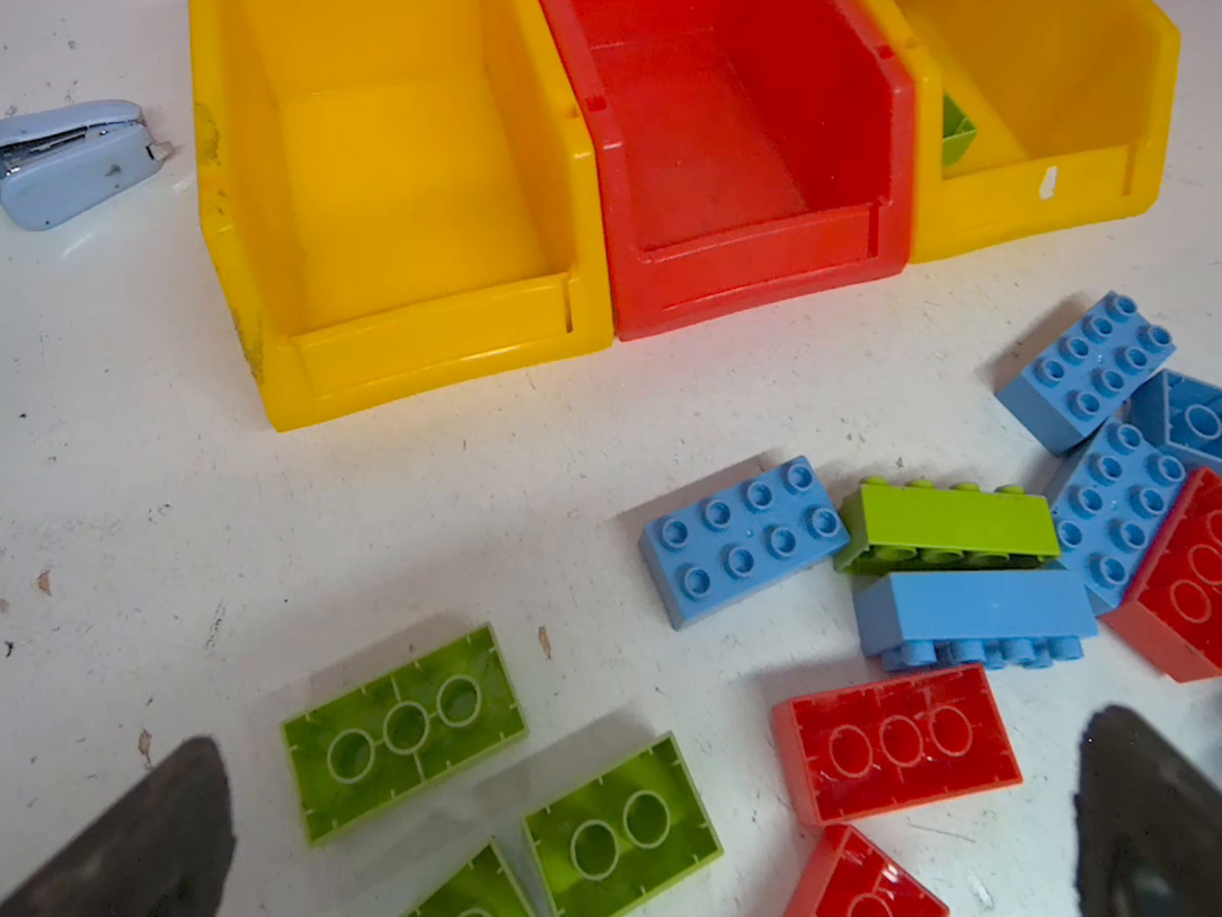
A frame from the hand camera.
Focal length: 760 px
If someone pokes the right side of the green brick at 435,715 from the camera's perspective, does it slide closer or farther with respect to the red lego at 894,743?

farther

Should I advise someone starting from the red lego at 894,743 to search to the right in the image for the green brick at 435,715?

no

